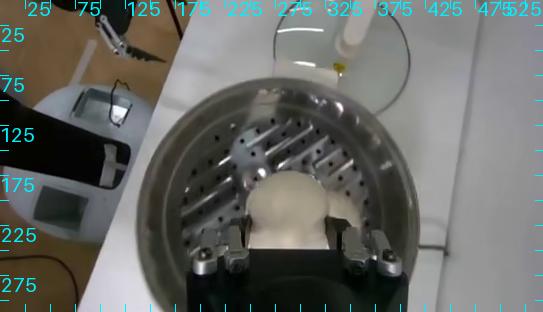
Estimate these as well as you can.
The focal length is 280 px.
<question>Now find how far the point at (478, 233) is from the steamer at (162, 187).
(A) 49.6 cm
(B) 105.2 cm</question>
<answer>(A) 49.6 cm</answer>
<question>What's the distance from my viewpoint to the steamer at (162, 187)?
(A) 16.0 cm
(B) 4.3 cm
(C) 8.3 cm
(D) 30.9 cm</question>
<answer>(D) 30.9 cm</answer>
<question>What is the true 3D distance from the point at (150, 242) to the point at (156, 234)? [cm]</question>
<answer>1.4 cm.</answer>
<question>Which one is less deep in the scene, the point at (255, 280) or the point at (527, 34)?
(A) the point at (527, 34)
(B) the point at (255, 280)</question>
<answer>(B) the point at (255, 280)</answer>
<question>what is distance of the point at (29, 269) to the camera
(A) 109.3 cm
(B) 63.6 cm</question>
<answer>(A) 109.3 cm</answer>
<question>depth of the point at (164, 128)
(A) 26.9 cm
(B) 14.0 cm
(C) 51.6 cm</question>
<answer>(C) 51.6 cm</answer>
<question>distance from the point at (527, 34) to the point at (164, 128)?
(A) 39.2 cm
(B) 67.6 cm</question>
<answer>(B) 67.6 cm</answer>
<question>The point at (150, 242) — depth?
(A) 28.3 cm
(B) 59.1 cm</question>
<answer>(A) 28.3 cm</answer>
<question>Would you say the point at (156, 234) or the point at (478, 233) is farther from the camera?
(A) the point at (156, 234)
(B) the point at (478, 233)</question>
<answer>(B) the point at (478, 233)</answer>
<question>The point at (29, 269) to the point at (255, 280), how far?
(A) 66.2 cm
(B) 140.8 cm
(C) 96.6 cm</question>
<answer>(B) 140.8 cm</answer>
